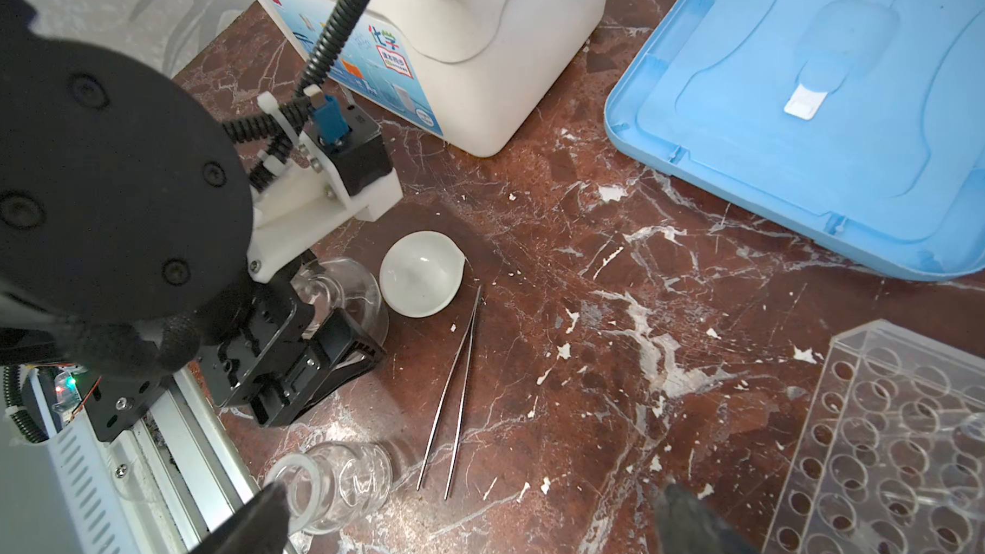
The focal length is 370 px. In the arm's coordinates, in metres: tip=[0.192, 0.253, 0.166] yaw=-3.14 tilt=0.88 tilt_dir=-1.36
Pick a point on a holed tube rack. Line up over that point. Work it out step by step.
Holed tube rack: at (890, 470)
Spot straight below the gripper: (524, 470)
Gap right in the image ≈ 0.191 m
Gap up in the image ≈ 0.001 m
Image right, in the arm's axes = (cos(yaw), sin(yaw)) = (cos(-3.14), sin(-3.14)) = (-1.000, -0.002)
Image up, in the arm's axes = (-sin(yaw), cos(yaw)) = (0.002, -1.000)
Move = gap right · image right + gap up · image up = 0.191 · (-1.000, -0.002) + 0.001 · (0.002, -1.000) = (-0.191, -0.001) m
Target = tip + move = (0.192, 0.253) + (-0.191, -0.001) = (0.001, 0.252) m
Length of the move = √((-0.191)² + (-0.001)²) = 0.191 m
Lined up already (within 0.02 m)? 0.191 ≥ 0.02, so no
